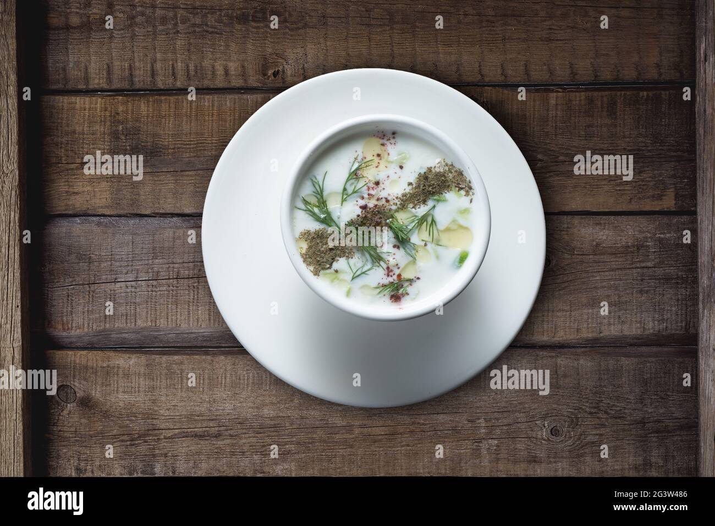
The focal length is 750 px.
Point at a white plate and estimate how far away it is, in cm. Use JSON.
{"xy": [319, 323], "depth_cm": 48.4}
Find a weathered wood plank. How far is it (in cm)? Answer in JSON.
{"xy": [193, 316], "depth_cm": 53.1}
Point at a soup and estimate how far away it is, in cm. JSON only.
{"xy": [384, 218], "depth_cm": 44.0}
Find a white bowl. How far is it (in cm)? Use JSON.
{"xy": [450, 155], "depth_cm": 44.1}
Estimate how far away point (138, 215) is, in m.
0.530
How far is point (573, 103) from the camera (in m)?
0.528
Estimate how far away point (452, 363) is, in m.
0.490
